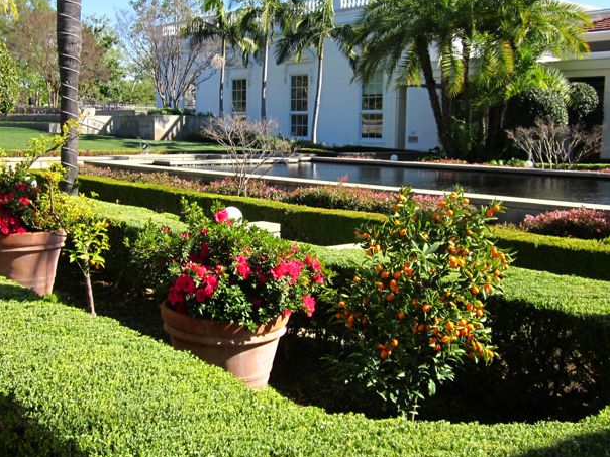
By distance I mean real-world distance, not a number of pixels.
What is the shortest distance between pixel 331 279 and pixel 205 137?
29.3 meters

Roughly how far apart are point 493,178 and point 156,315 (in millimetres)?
12452

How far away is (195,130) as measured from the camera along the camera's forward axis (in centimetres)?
3537

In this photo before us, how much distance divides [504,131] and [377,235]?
756 inches

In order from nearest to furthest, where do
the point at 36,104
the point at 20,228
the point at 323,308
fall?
the point at 323,308, the point at 20,228, the point at 36,104

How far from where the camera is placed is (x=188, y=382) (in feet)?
9.28

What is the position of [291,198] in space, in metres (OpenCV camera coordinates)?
(-0.21, -0.46, 10.49)

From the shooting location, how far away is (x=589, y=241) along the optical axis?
6804 mm

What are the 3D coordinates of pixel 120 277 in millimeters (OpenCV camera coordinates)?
(-1875, 503, 7004)

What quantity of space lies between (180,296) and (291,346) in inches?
57.6

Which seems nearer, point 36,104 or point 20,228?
point 20,228

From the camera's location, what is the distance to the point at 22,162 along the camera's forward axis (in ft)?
22.0

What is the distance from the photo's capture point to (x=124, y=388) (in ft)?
8.91

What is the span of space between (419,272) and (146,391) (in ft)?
5.48

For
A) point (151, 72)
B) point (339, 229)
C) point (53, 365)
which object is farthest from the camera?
point (151, 72)

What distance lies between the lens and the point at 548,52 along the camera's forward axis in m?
24.2

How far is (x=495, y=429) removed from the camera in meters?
2.65

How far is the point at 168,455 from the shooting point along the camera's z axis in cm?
223

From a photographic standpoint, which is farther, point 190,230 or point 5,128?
point 5,128

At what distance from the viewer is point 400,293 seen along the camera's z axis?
12.5 ft

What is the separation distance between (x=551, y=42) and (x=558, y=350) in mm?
19388

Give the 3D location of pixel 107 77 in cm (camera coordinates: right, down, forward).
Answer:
(-1328, -1018, 4643)

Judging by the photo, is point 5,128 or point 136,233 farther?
point 5,128
